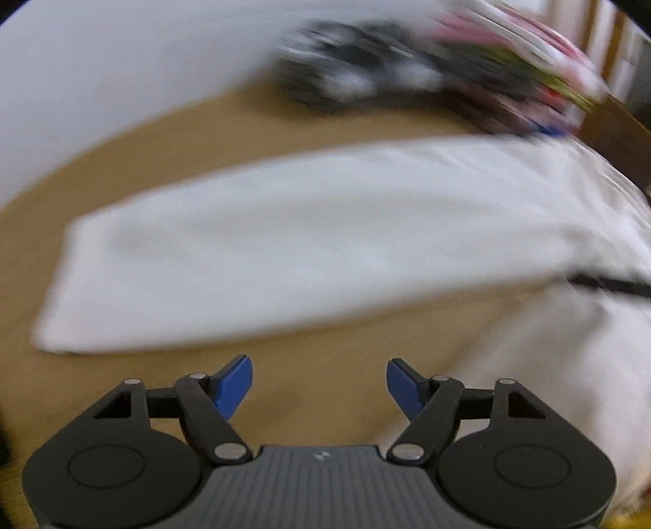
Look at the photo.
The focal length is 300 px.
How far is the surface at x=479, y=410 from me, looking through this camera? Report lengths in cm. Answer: Roughly 8.3 centimeters.
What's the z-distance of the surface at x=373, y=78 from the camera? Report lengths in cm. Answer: Roughly 39.6 centimeters.
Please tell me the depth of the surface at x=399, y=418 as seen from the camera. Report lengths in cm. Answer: Roughly 19.2 centimeters.
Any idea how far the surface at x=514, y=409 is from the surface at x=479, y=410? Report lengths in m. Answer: Roughly 0.012 meters.
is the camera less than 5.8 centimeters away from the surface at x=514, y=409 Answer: No.
